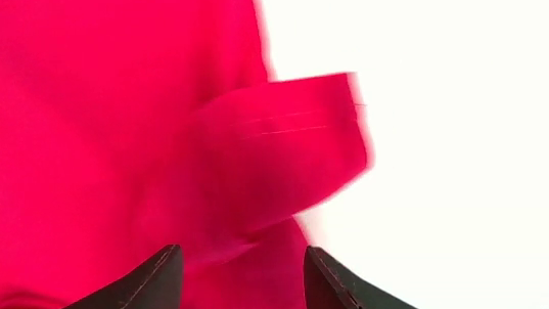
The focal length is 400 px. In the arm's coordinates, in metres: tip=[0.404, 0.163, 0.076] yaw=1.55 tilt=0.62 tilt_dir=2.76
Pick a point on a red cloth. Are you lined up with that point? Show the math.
Red cloth: at (105, 123)
Spot straight below the gripper: (216, 210)
Offset right in the picture ≈ -0.050 m
Offset up in the picture ≈ 0.043 m
Picture right, in the arm's axes = (cos(yaw), sin(yaw)) = (cos(1.55), sin(1.55)) = (0.021, 1.000)
Picture up, in the arm's axes = (-sin(yaw), cos(yaw)) = (-1.000, 0.021)
Move = offset right * picture right + offset up * picture up = -0.050 * (0.021, 1.000) + 0.043 * (-1.000, 0.021) = (-0.044, -0.049) m
New position = tip + move = (0.404, 0.163) + (-0.044, -0.049) = (0.360, 0.114) m
Length of the move = sqrt((-0.044)^2 + (-0.049)^2) = 0.066 m
Lined up (within 0.02 m)? 0.066 >= 0.02, so no
